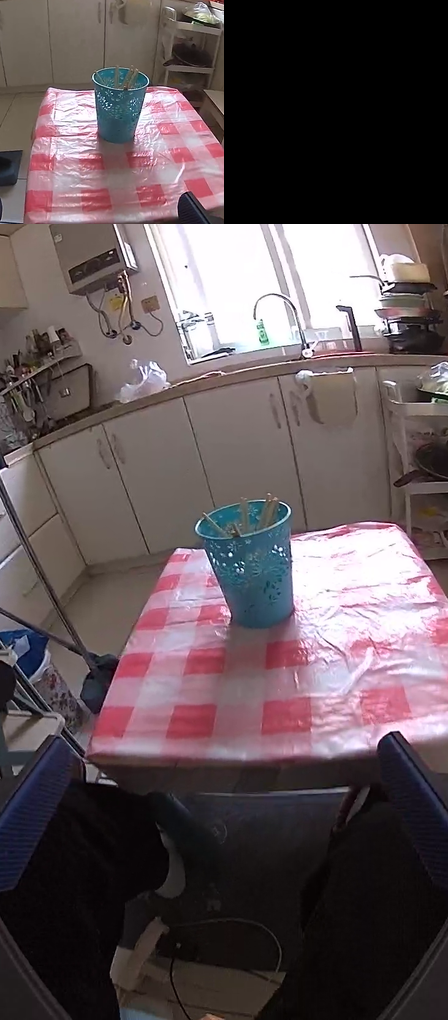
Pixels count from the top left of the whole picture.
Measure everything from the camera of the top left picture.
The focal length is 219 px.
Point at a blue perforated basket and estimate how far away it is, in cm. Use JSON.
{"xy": [120, 107], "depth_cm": 48.8}
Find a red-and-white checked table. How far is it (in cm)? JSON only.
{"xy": [125, 182], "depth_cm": 45.6}
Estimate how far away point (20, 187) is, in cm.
95.1
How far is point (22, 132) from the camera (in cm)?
128.0
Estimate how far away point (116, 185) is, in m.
0.45
